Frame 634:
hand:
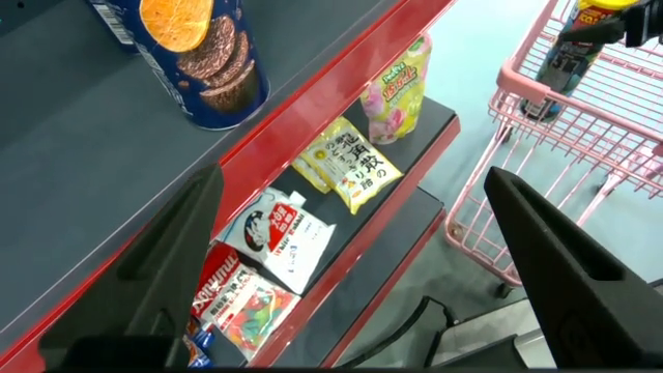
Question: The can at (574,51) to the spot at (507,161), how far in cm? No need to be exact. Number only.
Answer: 72

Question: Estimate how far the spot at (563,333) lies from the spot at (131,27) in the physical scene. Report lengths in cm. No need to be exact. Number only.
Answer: 22

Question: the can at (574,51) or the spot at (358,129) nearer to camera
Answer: can at (574,51)

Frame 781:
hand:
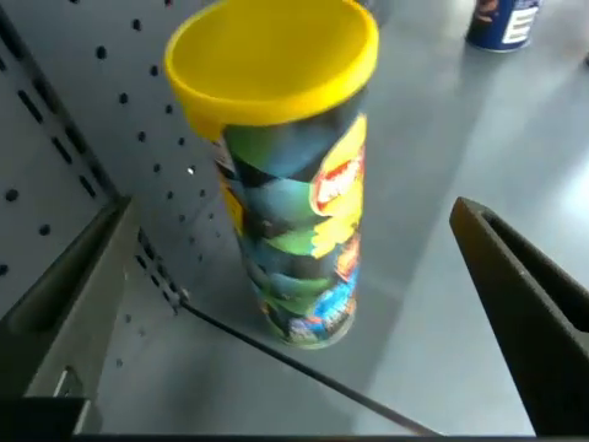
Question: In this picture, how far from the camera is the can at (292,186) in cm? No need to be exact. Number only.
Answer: 15

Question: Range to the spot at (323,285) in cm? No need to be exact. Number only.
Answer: 21

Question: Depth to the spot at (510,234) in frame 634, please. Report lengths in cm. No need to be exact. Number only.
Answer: 11

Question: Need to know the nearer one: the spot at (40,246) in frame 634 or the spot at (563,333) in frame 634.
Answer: spot at (563,333) in frame 634

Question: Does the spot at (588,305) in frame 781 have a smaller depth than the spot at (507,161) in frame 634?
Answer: Yes.

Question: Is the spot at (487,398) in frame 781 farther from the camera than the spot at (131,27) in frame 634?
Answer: Yes.

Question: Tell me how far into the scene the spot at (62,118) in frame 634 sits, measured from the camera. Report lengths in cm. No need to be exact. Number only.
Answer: 27

